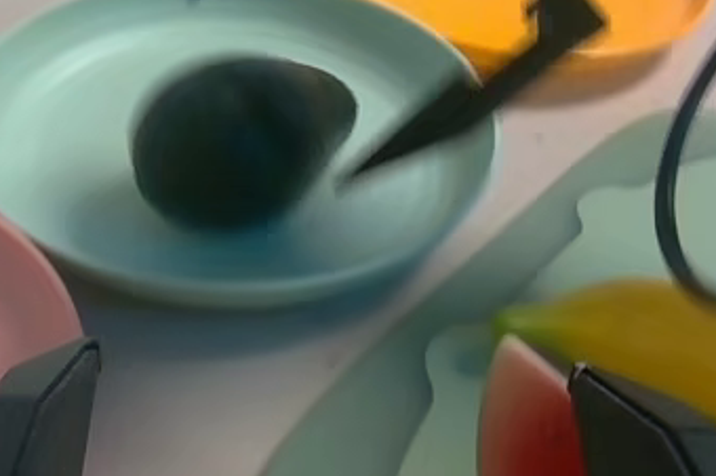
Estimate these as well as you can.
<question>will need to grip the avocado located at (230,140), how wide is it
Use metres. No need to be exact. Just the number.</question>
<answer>0.06</answer>
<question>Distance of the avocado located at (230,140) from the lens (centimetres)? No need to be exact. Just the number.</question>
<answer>25</answer>
